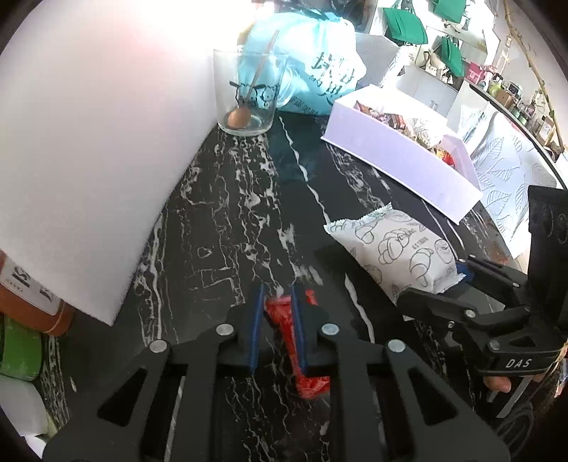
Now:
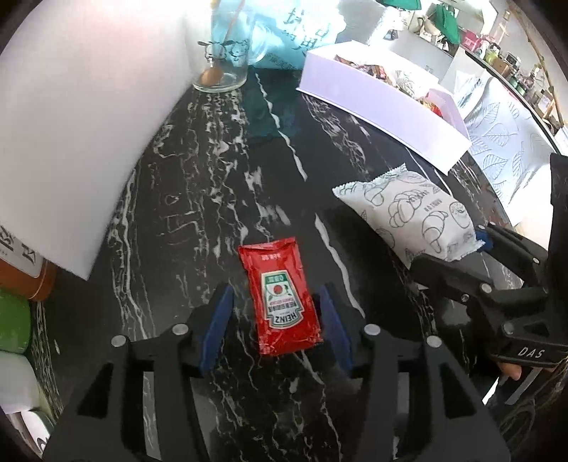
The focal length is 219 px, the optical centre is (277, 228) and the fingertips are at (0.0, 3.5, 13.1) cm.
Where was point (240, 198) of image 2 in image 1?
[275, 256]
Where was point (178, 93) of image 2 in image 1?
[203, 133]
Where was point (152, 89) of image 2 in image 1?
[180, 127]
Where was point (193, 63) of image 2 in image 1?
[219, 102]
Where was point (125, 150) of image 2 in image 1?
[153, 193]
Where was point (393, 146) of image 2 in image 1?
[411, 201]
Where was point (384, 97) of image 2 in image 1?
[403, 150]
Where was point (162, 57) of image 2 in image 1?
[190, 92]
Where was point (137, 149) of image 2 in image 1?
[164, 192]
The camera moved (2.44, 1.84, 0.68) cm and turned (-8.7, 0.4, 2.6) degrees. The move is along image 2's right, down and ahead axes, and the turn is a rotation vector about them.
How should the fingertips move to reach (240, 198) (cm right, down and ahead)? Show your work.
Match in image 1: (275, 256)
Lens distortion: small
Corrected for the turn = (275, 256) rotated by (8.7, -0.4, -2.6) degrees = (274, 223)
Disparity in x = 274 - 240 = 34 px
Pixels from centre = 274 - 277 = -3 px
Depth = (focal length * move right - pixels from centre * move ahead) / disparity = (219 * 2.44 - (-3) * 0.68) / 34 = (534.36 - (-2.04)) / 34 = 536.4 / 34 = 15.8 cm
Right of the camera = (x - centre x) * depth / focal length = (240 - 277) * 15.8 / 219 = -2.7 cm
Down from the camera = (y - centre y) * depth / focal length = (198 - 228) * 15.8 / 219 = -2.2 cm
From the fingertips = (right, down, depth) - fingertips = (-2.7, -2.2, 15.8) - (0.0, 3.5, 13.1) = (-2.7, -5.7, 2.7) cm
If I closed now, would that point be between the fingertips? no
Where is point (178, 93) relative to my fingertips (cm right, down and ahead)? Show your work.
Match in image 1: (203, 133)
Lens distortion: too large to triangulate
Depth by eye ~ 20.8 cm
Right of the camera ~ -12.0 cm
Down from the camera ~ -16.3 cm
From the fingertips = (right, down, depth) - fingertips = (-12.0, -16.3, 20.8) - (0.0, 3.5, 13.1) = (-12.0, -19.8, 7.7) cm
If I closed now, would that point be between the fingertips? no
